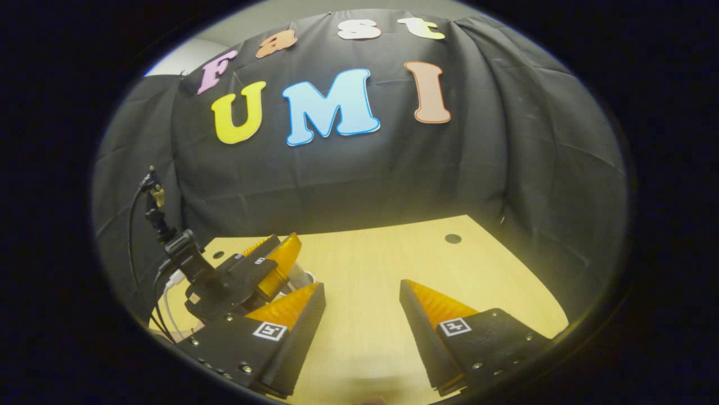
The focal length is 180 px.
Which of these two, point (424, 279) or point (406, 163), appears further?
point (406, 163)

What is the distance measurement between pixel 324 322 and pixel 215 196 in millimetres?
852

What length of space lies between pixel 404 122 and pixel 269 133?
51.7cm

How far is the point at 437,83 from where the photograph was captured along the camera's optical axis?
0.460 metres

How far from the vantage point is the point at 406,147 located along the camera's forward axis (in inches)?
22.62

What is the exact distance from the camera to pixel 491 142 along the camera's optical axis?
1.705ft

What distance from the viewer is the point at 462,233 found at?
49.7 cm

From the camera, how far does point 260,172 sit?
0.658m

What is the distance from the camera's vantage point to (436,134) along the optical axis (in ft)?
1.784

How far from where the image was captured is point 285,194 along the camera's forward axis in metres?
0.684

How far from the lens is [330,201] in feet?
2.218

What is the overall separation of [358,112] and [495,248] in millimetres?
645

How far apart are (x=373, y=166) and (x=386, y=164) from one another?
46mm

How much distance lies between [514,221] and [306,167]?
870 mm

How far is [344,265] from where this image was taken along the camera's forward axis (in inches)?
17.73

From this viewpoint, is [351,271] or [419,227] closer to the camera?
[351,271]

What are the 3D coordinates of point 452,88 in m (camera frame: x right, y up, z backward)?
(0.345, 0.504, -0.463)

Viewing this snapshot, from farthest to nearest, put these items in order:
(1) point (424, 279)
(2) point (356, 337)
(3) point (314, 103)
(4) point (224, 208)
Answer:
(4) point (224, 208)
(3) point (314, 103)
(1) point (424, 279)
(2) point (356, 337)

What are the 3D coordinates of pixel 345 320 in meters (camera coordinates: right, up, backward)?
(-0.027, -0.240, -0.277)

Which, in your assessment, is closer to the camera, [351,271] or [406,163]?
[351,271]

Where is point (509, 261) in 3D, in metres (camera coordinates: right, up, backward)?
(0.384, -0.156, -0.325)

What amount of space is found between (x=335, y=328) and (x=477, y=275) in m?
0.330

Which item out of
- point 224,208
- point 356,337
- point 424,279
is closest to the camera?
point 356,337
